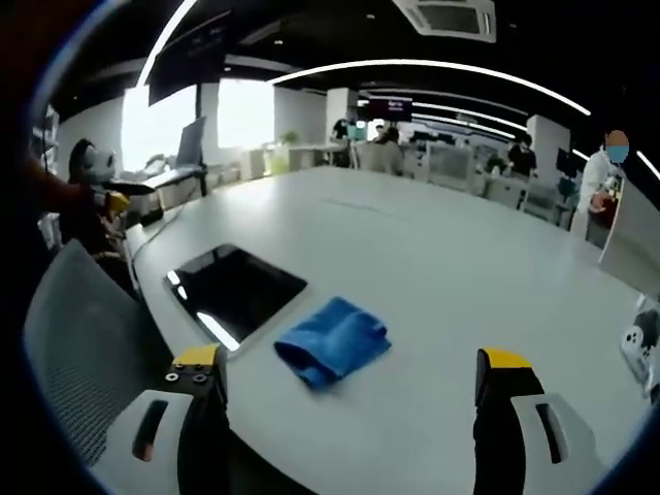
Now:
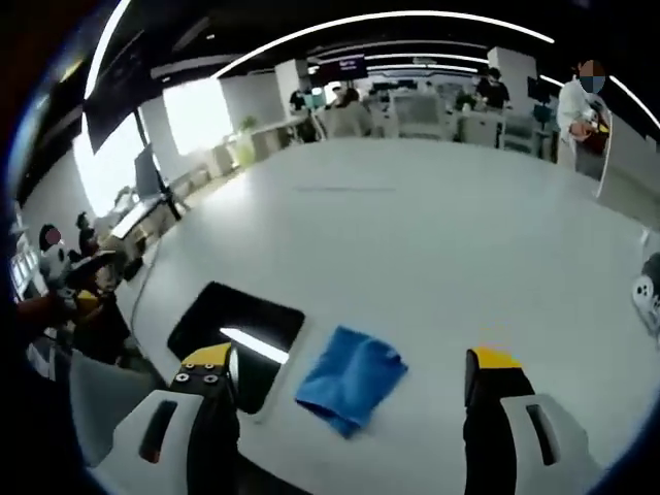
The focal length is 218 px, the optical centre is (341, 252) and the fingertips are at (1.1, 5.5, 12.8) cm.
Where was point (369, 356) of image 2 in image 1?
[357, 324]
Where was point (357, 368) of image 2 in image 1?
[343, 331]
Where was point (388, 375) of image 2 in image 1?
[370, 346]
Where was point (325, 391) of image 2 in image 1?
[309, 339]
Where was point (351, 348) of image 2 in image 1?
[342, 314]
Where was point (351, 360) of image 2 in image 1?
[339, 324]
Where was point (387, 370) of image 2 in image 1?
[370, 341]
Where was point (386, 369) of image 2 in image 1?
[370, 340]
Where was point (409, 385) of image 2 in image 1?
[390, 360]
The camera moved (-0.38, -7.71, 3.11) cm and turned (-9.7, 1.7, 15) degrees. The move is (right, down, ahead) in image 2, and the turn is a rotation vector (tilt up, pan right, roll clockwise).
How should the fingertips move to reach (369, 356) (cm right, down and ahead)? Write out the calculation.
Same point in image 1: (357, 324)
Lens distortion: too large to triangulate
Depth by eye ≈ 20.8 cm
Right of the camera ≈ 2.9 cm
Down from the camera ≈ 10.9 cm
Offset = (right, down, depth) - fingertips = (2.9, 10.9, 20.8) - (1.1, 5.5, 12.8) = (1.8, 5.4, 8.0) cm
Would closing now pinch that exact spot? no
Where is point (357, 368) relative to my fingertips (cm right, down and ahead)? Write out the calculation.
Same point in image 1: (343, 331)
Lens distortion: too large to triangulate
Depth by eye ≈ 19.9 cm
Right of the camera ≈ 1.6 cm
Down from the camera ≈ 11.9 cm
Offset = (right, down, depth) - fingertips = (1.6, 11.9, 19.9) - (1.1, 5.5, 12.8) = (0.5, 6.4, 7.1) cm
Would closing now pinch that exact spot? no
